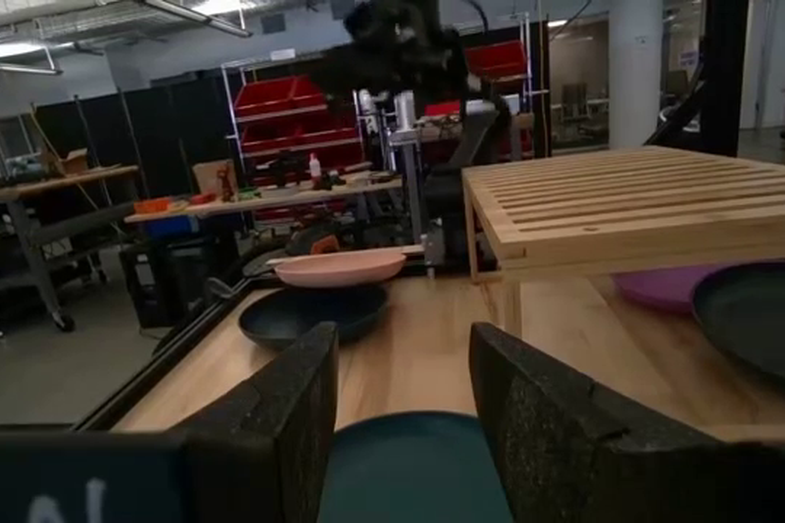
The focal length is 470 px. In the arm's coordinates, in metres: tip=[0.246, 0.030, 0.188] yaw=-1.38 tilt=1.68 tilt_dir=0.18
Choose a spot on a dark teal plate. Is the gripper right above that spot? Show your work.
Dark teal plate: pixel (413, 474)
Where the gripper would land: below the picture
Offset right in the picture ≈ -0.003 m
Offset up in the picture ≈ 0.190 m
Picture right, in the arm's axes = (cos(yaw), sin(yaw)) = (cos(-1.38), sin(-1.38)) = (0.190, -0.982)
Picture up, in the arm's axes = (-sin(yaw), cos(yaw)) = (0.982, 0.190)
Move = offset right × picture right + offset up × picture up = -0.003 × (0.190, -0.982) + 0.190 × (0.982, 0.190) = (0.186, 0.039) m
Target = tip + move = (0.246, 0.030) + (0.186, 0.039) = (0.432, 0.069) m
Length of the move = √(0.186² + 0.039²) = 0.190 m
Lined up (within 0.02 m)? 0.190 ≥ 0.02, so no
